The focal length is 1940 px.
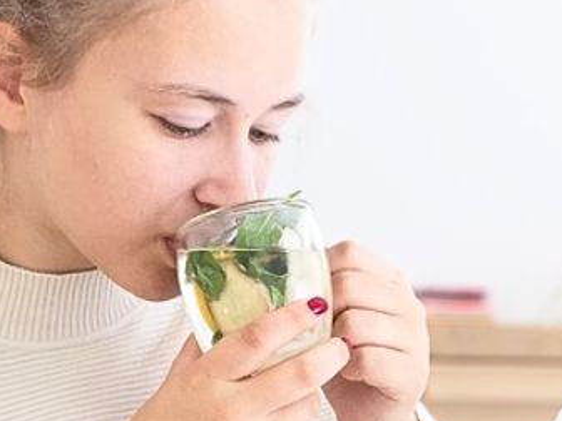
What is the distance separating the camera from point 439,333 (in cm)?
376

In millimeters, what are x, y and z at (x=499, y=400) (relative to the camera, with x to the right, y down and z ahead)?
(420, 366, 3763)

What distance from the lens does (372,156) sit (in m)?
4.48

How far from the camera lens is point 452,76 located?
177 inches

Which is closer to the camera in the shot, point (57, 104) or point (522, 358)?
point (57, 104)

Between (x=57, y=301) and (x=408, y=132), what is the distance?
304 cm

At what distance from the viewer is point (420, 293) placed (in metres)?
4.17

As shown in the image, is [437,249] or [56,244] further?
[437,249]

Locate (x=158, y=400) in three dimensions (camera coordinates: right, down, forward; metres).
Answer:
(-0.08, 0.12, 1.21)

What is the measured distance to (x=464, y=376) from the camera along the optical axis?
3.77 meters

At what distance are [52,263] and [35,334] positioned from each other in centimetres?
6

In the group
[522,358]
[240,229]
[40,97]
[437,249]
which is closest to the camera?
[240,229]

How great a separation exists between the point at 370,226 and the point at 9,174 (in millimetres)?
3006

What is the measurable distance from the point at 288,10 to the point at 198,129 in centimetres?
11

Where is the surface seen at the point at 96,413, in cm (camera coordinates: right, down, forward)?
(-14, 16, 148)

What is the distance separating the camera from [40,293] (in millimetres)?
1480

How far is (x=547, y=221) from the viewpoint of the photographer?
4498 mm

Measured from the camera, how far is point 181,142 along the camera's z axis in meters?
1.29

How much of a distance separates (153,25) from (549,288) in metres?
3.28

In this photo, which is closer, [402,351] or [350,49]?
[402,351]

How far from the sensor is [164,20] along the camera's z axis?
1.30 meters

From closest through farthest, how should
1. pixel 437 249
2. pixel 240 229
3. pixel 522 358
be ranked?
1. pixel 240 229
2. pixel 522 358
3. pixel 437 249

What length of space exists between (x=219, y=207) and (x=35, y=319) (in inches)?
10.1
